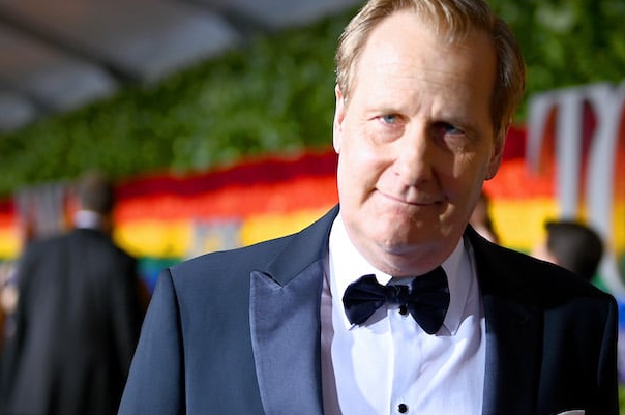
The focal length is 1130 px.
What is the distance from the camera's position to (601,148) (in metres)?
4.17

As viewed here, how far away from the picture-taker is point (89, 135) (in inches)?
402

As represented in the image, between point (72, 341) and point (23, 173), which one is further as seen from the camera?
point (23, 173)

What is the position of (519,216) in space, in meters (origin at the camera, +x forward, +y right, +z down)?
(4.73, 0.87, 0.04)

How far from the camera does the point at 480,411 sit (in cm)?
146

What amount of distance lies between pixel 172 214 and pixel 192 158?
662 mm

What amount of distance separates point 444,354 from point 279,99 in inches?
211

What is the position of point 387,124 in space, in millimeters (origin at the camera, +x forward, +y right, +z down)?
(1395, 92, -102)

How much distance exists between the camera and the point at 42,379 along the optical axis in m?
4.57

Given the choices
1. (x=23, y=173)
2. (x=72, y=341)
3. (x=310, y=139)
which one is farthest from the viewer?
(x=23, y=173)

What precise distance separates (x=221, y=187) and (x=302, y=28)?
4.89 ft

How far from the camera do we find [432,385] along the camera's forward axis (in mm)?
1472

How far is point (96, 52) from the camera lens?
917cm

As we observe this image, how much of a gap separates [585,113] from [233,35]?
369 centimetres

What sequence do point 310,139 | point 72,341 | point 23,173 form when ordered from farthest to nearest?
point 23,173
point 310,139
point 72,341

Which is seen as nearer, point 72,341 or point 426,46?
point 426,46

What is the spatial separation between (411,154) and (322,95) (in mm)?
5008

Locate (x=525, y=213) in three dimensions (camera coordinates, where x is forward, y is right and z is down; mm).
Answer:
(4702, 886, 26)

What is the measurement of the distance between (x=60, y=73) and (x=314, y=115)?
187 inches

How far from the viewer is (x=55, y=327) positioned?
15.1ft

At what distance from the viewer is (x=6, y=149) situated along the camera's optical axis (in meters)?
12.7

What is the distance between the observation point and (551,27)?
15.0 ft

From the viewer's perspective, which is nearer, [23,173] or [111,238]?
[111,238]
